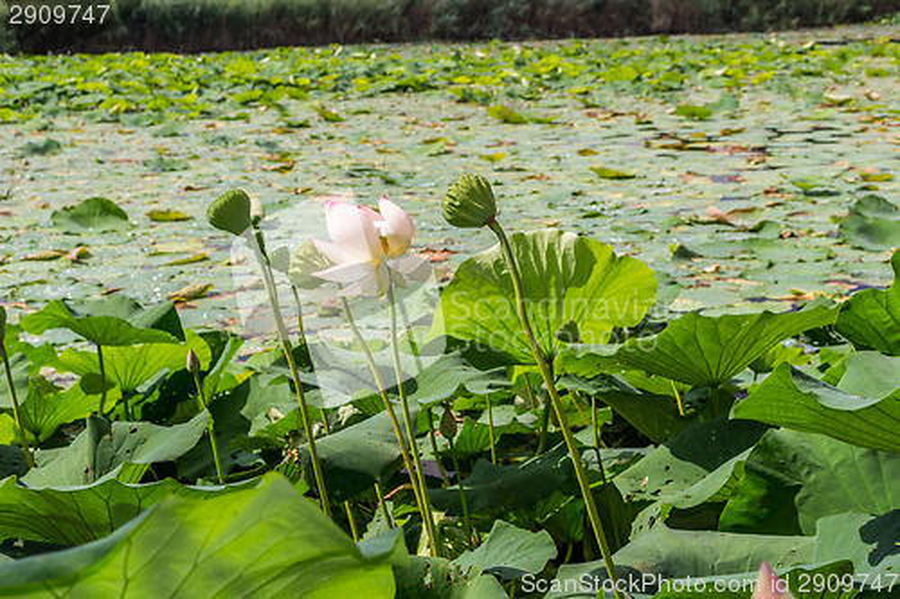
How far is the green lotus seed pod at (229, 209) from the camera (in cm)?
243.3
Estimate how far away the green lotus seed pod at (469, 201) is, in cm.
231.7
